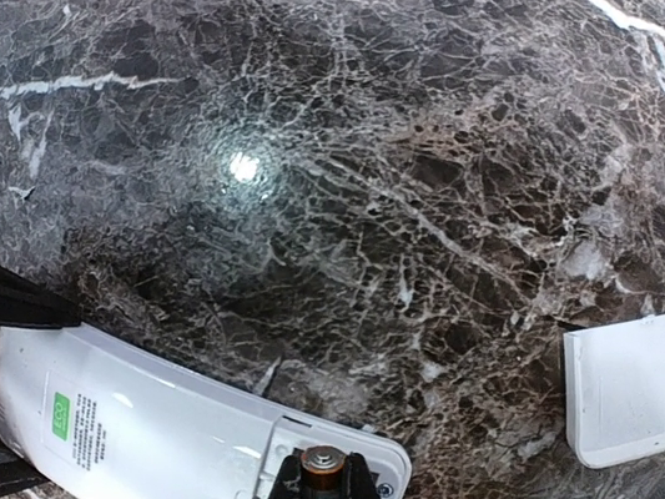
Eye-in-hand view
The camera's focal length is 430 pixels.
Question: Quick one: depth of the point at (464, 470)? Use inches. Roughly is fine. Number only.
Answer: 4

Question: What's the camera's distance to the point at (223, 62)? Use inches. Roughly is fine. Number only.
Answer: 5

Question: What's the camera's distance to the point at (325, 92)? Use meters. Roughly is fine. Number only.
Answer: 0.12

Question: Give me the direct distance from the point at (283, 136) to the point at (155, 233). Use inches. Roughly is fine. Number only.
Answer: 2

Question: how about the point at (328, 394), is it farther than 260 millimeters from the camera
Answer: No

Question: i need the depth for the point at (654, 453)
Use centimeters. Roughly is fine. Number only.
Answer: 8

